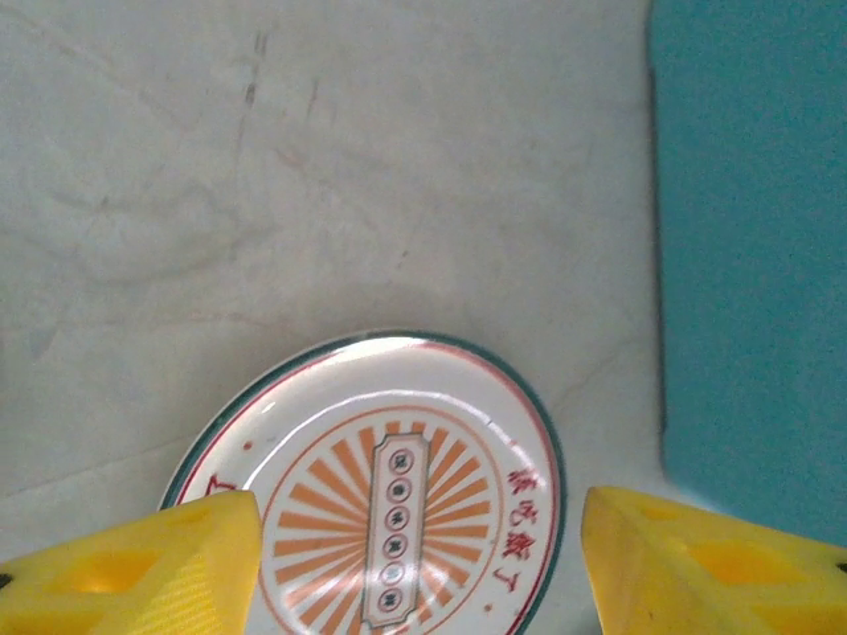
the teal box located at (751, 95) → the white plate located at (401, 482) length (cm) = 21.8
